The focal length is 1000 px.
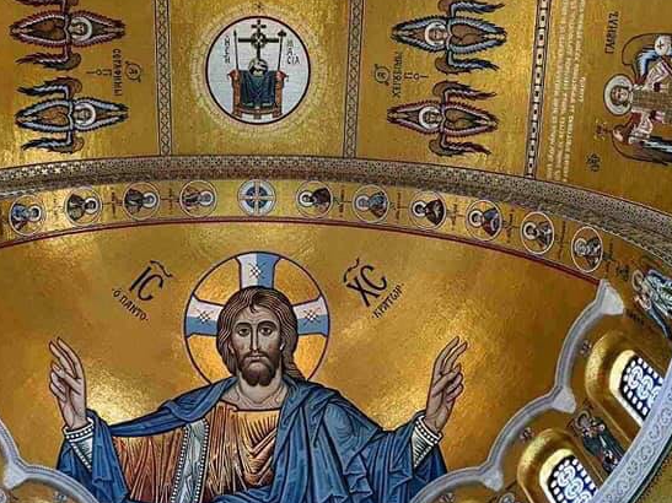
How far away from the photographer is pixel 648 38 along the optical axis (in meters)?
13.1

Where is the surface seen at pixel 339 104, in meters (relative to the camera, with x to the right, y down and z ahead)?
(0.04, -2.23, 15.35)

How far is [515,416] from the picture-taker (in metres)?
15.2

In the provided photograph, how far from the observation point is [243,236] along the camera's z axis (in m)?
15.9

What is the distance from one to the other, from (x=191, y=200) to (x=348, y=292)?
2.89 metres

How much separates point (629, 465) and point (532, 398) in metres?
2.21

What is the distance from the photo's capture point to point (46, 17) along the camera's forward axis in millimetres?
13850

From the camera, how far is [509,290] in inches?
596

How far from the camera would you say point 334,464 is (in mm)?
15870

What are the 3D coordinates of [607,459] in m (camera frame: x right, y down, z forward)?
(3.72, 2.88, 14.03)

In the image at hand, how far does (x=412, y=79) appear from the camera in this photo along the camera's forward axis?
14.9 m

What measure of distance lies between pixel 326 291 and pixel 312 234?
934 millimetres

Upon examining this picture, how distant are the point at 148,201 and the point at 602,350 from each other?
7.06 meters

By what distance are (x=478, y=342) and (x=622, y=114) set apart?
4.02 m

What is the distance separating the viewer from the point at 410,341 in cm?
1590

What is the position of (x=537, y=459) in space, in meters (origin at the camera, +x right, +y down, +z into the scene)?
(2.98, 3.10, 15.06)

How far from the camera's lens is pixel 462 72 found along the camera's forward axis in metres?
14.7

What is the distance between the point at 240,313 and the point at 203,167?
8.02 ft
